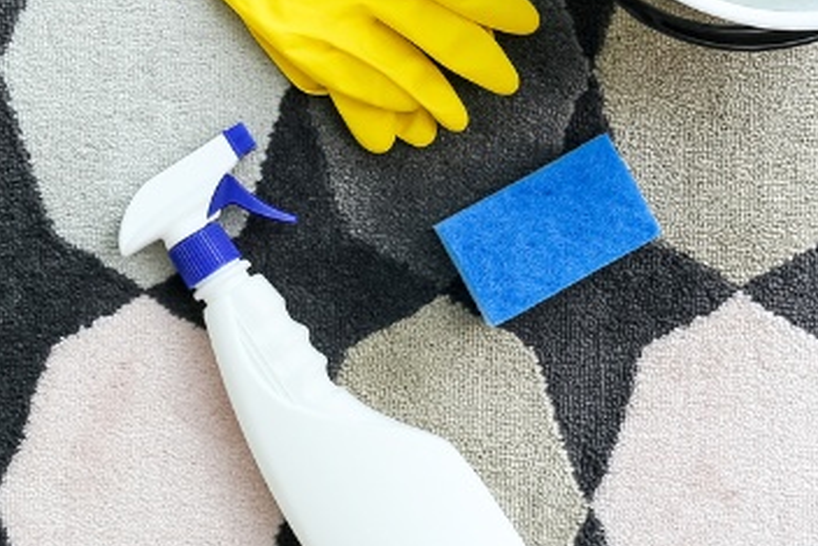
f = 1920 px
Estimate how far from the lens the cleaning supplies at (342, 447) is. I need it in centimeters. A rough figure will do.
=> Around 88 cm
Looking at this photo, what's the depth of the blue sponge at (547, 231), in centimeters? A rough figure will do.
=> Around 90 cm
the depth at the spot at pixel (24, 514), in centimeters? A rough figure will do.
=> Around 92 cm
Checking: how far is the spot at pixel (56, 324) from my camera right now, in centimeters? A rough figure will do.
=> Around 92 cm
